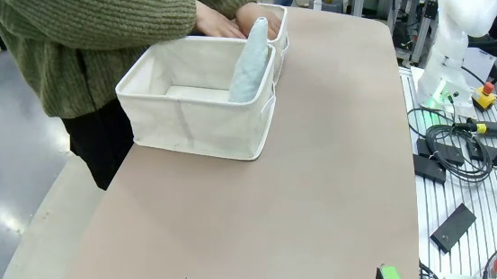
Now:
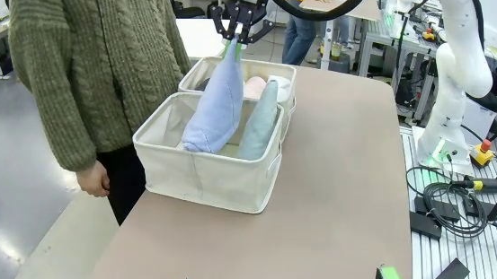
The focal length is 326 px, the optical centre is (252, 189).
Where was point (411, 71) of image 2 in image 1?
[406, 14]
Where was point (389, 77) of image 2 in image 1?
[384, 19]
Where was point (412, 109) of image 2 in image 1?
[409, 52]
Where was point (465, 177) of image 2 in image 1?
[467, 119]
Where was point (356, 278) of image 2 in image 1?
[360, 225]
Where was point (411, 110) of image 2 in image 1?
[408, 53]
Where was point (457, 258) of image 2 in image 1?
[462, 204]
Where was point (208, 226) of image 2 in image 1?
[201, 176]
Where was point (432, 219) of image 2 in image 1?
[436, 162]
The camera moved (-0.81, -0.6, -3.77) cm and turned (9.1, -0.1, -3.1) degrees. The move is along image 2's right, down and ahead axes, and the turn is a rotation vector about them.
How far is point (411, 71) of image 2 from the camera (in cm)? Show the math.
In image 1: (406, 14)
Lens distortion: too large to triangulate
Depth: about 290.8 cm
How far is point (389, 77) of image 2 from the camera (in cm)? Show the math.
In image 1: (384, 19)
Lens distortion: too large to triangulate
Depth: about 305.3 cm
